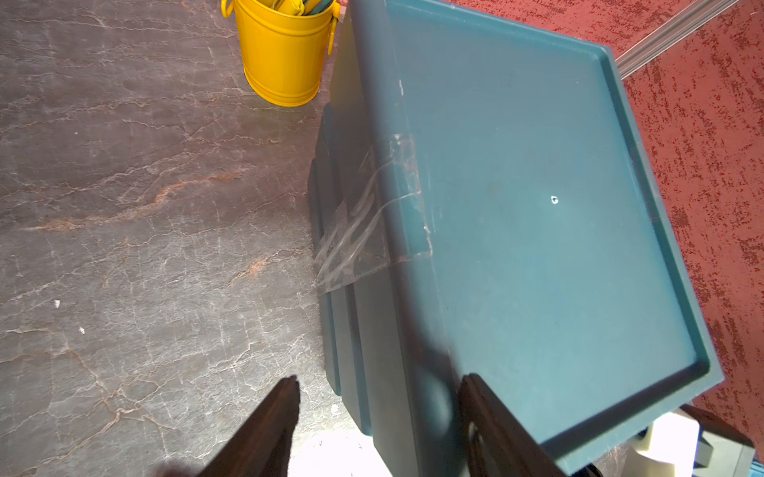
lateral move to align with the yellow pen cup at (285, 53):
9.3 cm left
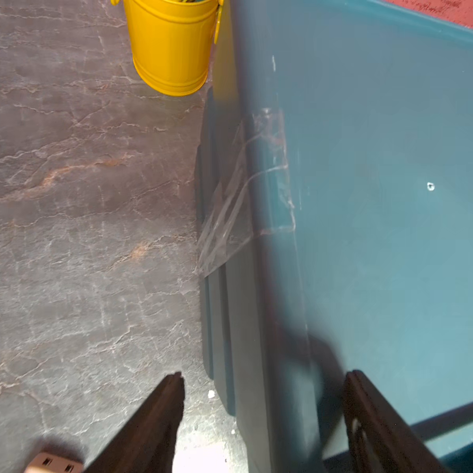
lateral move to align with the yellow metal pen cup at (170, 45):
9.4 cm left
